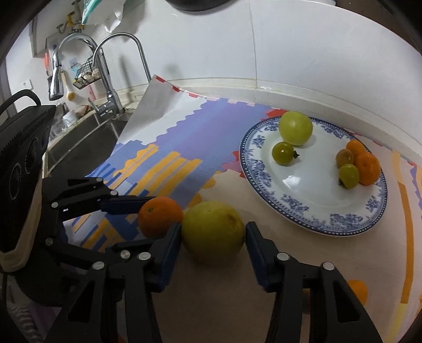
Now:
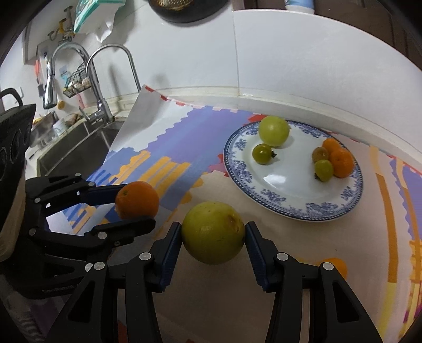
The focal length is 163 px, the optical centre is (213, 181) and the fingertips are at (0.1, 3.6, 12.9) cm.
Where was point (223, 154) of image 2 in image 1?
[239, 151]
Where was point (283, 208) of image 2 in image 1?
[305, 219]
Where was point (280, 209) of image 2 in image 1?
[302, 221]
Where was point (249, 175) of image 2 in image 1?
[268, 178]
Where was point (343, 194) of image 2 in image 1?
[368, 205]
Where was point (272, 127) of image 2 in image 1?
[294, 124]
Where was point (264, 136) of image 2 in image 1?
[285, 133]
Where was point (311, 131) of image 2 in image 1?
[333, 130]
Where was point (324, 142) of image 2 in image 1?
[348, 144]
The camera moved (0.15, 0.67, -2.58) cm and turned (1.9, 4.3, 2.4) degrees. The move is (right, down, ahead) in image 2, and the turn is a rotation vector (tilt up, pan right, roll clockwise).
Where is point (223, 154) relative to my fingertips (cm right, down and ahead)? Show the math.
Match in image 1: (239, 151)
Lens distortion: small
Corrected for the turn = (239, 151) rotated by (-1.9, -4.3, -2.4) degrees = (225, 156)
Shift in x = 225 − 223 = 2 px, too small to triangulate
Depth ≈ 22.3 cm
Right of the camera = (x − centre x) × depth ÷ focal length = (223 − 213) × 22.3 ÷ 163 = 1.4 cm
Down from the camera = (y − centre y) × depth ÷ focal length = (154 − 181) × 22.3 ÷ 163 = -3.7 cm
From the fingertips = (right, down, depth) − fingertips = (1.4, -3.7, 22.3) − (0.1, 3.6, 12.9) = (1.3, -7.3, 9.4) cm
Would closing now pinch that exact spot? no
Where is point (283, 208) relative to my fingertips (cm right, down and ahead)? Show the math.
Match in image 1: (305, 219)
Lens distortion: too large to triangulate
Depth ≈ 15.6 cm
Right of the camera ≈ 7.3 cm
Down from the camera ≈ 2.8 cm
From the fingertips = (right, down, depth) − fingertips = (7.3, 2.8, 15.6) − (0.1, 3.6, 12.9) = (7.2, -0.8, 2.7) cm
Would closing now pinch that exact spot? no
